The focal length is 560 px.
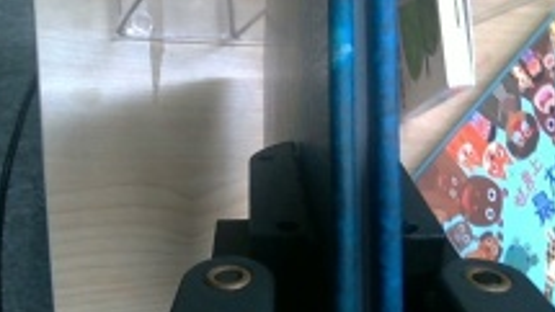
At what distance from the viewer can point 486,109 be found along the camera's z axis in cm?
47.2

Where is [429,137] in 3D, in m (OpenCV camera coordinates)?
(0.126, -0.015, 0.469)

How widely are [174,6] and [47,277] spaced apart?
0.685 meters

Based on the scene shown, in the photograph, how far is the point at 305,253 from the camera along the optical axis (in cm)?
8.3

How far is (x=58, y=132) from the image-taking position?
34.1cm

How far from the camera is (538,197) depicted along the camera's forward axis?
49.0cm

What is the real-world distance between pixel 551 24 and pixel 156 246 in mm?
406

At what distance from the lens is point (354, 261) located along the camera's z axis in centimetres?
7.1

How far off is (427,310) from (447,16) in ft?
0.899

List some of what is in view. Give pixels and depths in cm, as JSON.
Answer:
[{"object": "blue book", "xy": [360, 68], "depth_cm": 7.3}]

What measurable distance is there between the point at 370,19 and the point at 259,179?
0.043 meters

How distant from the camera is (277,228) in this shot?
87 mm

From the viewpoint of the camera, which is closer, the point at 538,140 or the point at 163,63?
the point at 163,63

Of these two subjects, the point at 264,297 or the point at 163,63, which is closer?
the point at 264,297

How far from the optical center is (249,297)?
0.071m

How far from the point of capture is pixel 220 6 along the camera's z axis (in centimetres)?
39.8

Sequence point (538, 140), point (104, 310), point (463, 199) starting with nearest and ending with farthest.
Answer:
point (104, 310), point (463, 199), point (538, 140)

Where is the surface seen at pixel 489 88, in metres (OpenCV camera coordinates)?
(0.188, -0.059, 0.506)
